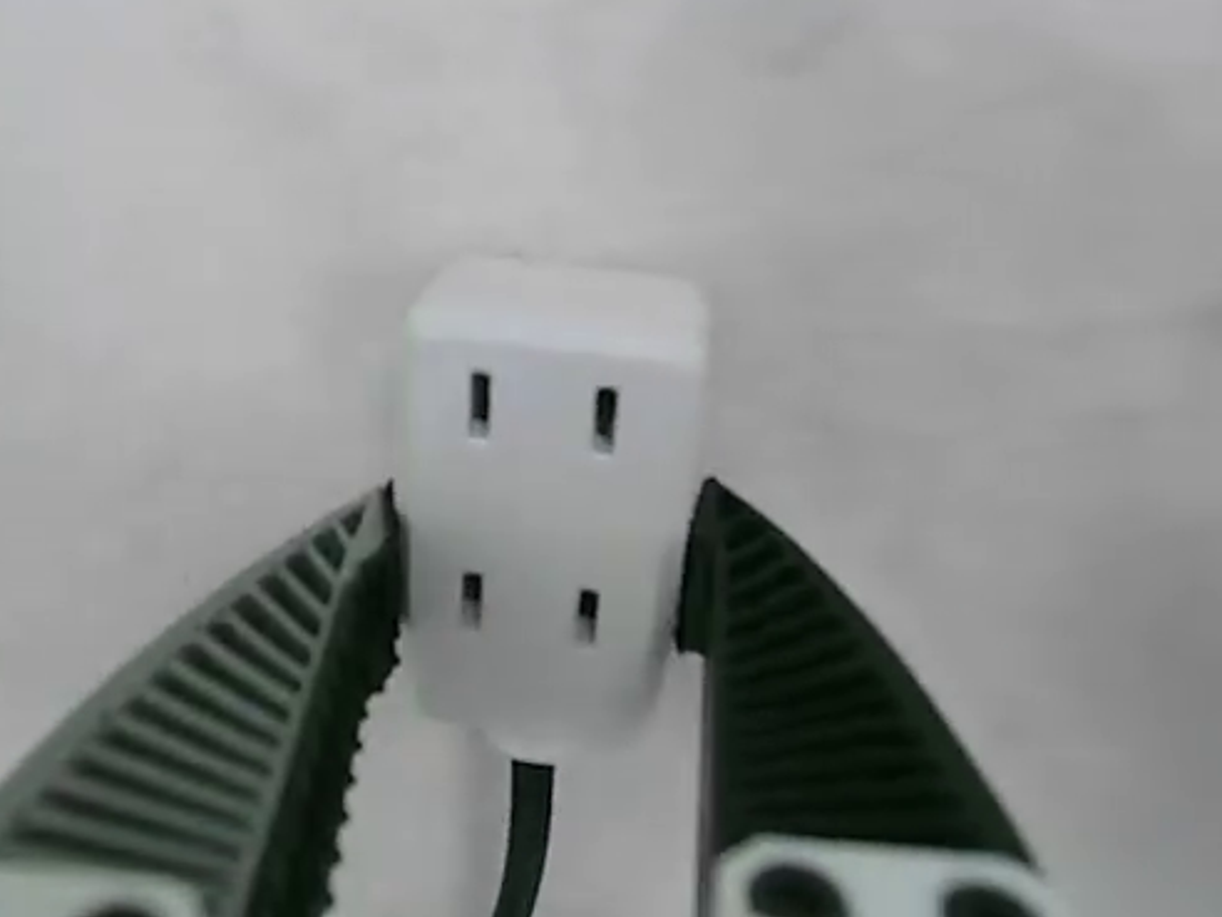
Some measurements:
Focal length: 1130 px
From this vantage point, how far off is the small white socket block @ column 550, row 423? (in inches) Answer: about 4.2 in
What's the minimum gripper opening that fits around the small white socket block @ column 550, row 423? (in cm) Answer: about 2.9 cm
